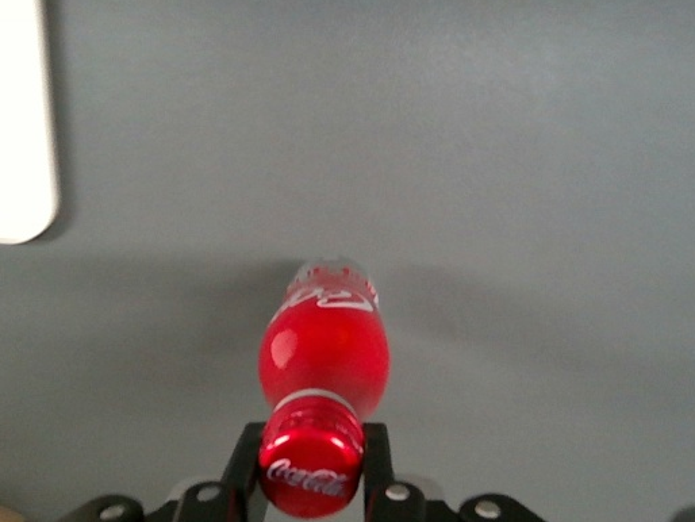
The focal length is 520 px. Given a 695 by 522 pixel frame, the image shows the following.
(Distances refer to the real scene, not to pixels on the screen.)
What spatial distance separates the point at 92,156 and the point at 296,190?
0.148m

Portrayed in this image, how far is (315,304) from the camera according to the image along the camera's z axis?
0.621ft

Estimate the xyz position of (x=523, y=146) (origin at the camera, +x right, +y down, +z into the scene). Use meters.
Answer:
(0.120, -0.078, 0.358)

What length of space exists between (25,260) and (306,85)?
24.6 centimetres

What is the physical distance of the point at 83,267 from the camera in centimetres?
38.5

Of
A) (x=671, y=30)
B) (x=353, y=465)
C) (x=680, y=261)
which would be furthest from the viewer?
(x=680, y=261)

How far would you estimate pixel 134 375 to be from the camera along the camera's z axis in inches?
15.83

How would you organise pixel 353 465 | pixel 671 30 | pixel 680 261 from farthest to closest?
pixel 680 261 > pixel 671 30 > pixel 353 465

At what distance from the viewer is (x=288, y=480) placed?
0.127 meters

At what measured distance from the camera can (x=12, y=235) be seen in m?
0.379

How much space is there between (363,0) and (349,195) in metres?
0.127

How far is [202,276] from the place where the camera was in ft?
1.259

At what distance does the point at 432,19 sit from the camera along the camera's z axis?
345 mm

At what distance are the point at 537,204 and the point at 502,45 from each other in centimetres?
10.9

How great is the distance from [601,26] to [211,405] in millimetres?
386

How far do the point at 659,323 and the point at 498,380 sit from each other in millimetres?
123

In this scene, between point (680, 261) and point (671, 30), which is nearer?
point (671, 30)

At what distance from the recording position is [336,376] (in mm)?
164

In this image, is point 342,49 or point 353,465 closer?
point 353,465

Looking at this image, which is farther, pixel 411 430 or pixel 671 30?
pixel 411 430

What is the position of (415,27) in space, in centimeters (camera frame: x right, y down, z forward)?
(4.5, -15.4, 34.6)

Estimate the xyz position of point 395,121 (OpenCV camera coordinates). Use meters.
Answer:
(0.033, -0.095, 0.358)

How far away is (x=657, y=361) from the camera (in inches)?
15.25
